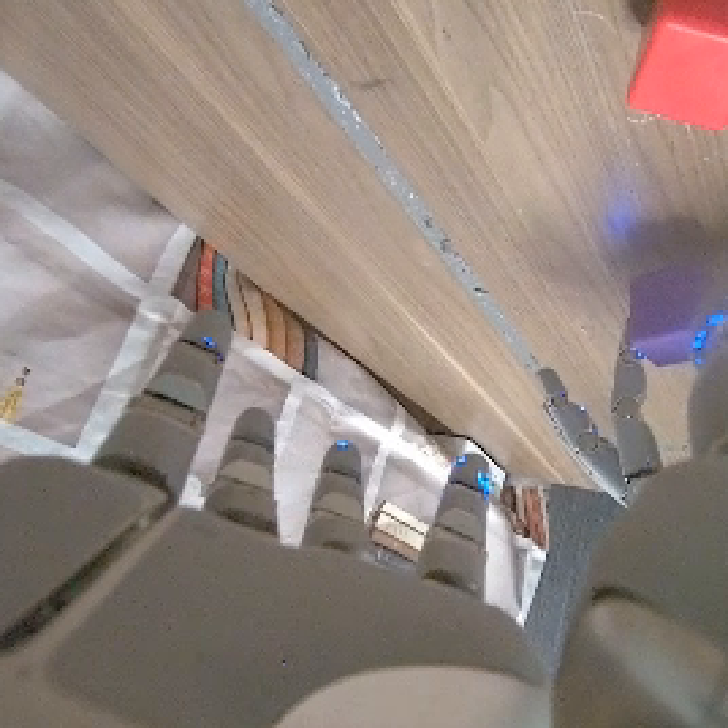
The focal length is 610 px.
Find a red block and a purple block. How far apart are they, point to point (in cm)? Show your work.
Red block: at (718, 14), depth ≈ 21.1 cm
Purple block: at (669, 294), depth ≈ 35.1 cm
Gap in the image plane ≈ 7.7 cm
Depth gap = 35.1 - 21.1 = 14.0 cm
Total distance = sqrt(gap in the image plane^2 + depth gap^2) = sqrt(7.7^2 + 14.0^2) = 16.0 cm
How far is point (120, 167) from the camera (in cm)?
51.0
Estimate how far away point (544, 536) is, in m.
1.035
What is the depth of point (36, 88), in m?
0.449
